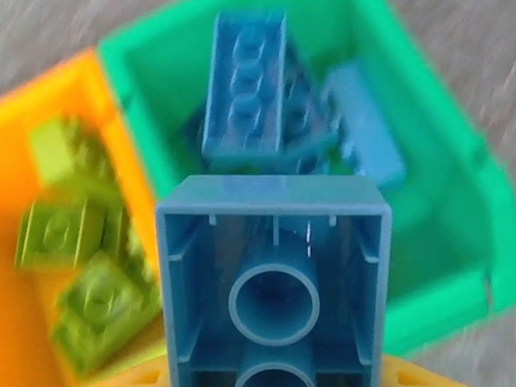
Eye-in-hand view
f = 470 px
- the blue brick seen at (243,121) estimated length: 7.0cm
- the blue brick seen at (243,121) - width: 3.1cm
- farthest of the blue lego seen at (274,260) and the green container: The green container
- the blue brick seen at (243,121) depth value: 20.0cm
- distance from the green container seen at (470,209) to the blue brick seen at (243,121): 10.0cm
